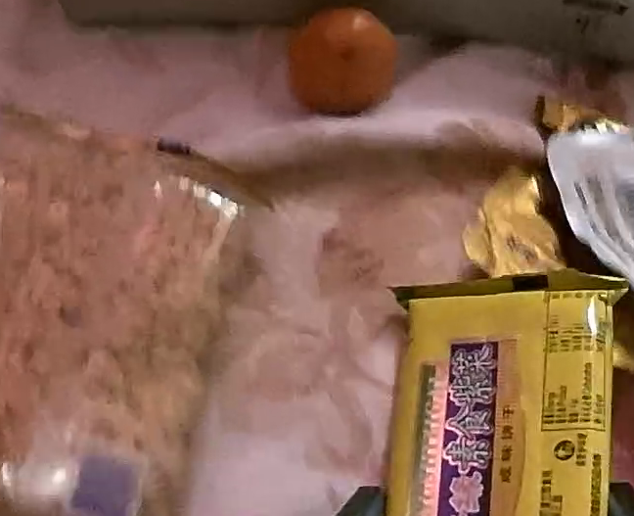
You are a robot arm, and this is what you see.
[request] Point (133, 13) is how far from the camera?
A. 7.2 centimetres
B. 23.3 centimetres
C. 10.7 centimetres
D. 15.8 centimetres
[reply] B.
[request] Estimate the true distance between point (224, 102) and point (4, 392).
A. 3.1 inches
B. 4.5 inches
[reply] B.
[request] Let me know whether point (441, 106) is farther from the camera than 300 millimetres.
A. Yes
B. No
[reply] B.
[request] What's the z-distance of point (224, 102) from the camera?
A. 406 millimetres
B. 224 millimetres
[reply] B.
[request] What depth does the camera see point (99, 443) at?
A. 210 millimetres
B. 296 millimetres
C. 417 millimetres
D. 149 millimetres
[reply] D.
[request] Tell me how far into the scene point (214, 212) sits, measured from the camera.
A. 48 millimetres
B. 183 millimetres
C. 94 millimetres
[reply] B.
